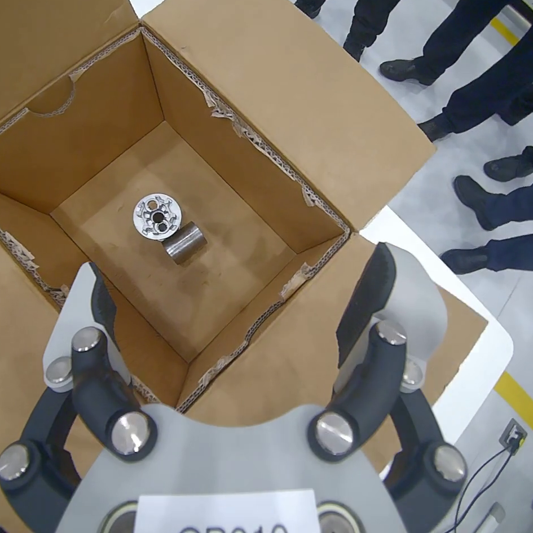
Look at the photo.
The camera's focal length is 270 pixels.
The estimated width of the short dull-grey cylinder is 2 inches.
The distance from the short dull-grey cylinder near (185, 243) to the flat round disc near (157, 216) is 2 inches.
